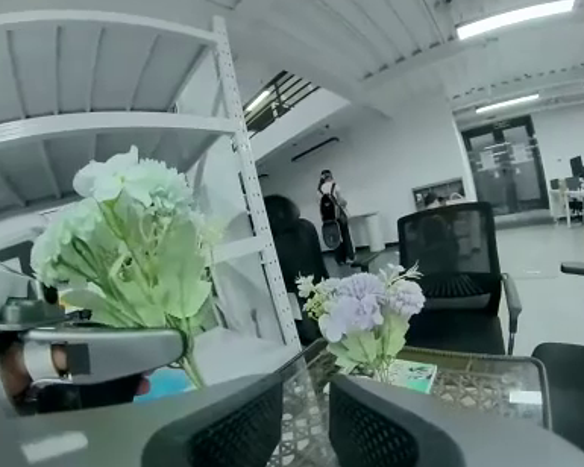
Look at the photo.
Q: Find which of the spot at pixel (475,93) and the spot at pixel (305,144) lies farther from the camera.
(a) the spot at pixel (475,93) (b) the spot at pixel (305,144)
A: b
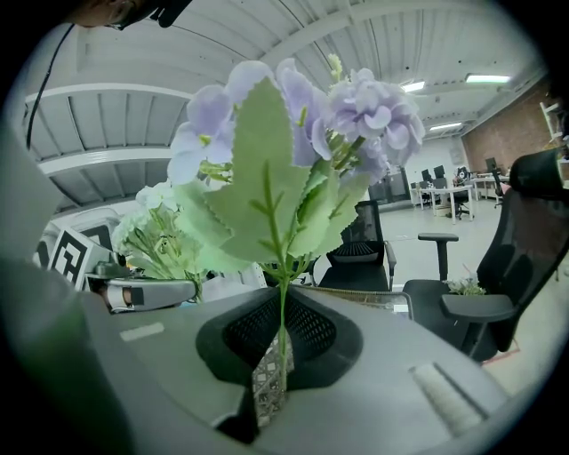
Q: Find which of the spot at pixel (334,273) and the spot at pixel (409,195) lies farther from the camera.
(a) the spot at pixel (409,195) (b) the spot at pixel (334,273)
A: a
